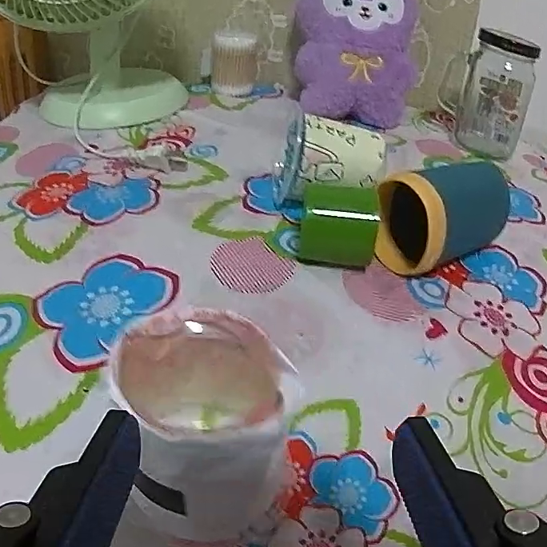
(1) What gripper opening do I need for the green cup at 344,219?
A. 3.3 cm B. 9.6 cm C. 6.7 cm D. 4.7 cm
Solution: D
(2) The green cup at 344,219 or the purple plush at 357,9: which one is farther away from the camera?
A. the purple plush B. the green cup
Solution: A
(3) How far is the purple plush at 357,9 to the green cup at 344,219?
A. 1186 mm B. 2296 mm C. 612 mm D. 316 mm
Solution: D
